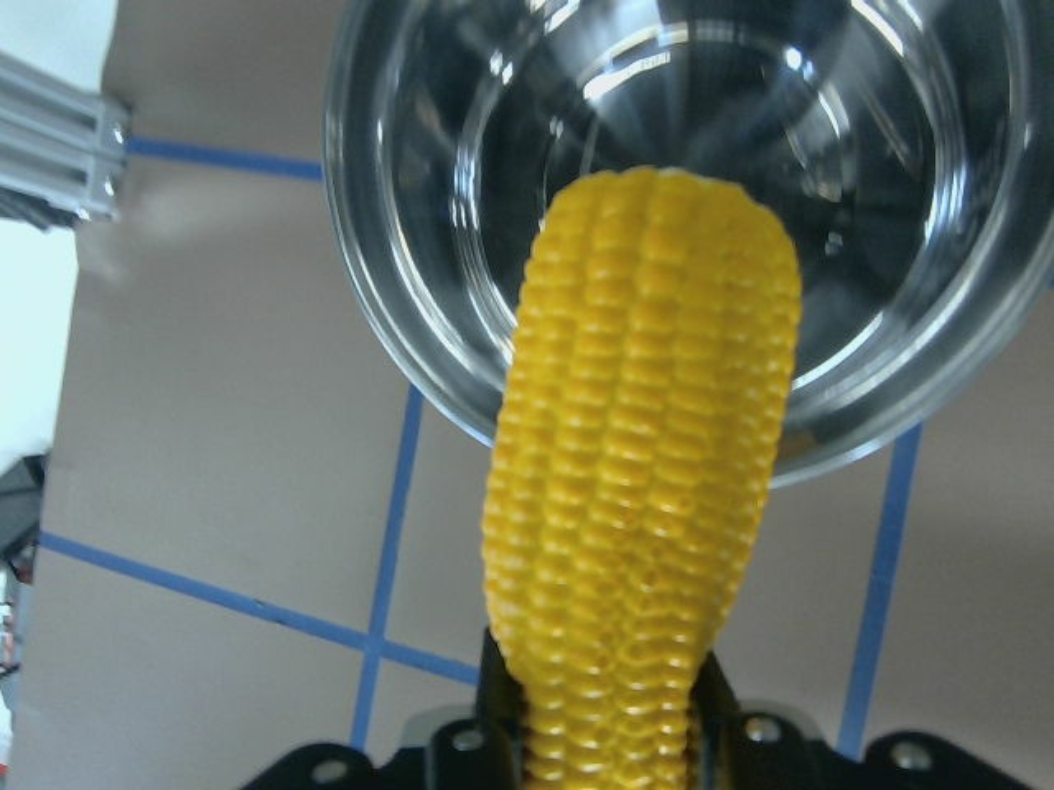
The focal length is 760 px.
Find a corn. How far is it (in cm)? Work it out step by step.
Location: (643, 415)
Edges: (493, 460), (762, 507)
Size in the image = sqrt((762 - 493)^2 + (507 - 460)^2) = 273 px
True size: about 4.5 cm
Depth = focal length * true size / size in the image = 760 * 4.5 / 273 = 12.5 cm
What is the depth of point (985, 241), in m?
0.227
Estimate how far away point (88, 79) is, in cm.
45.5
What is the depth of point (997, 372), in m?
0.328
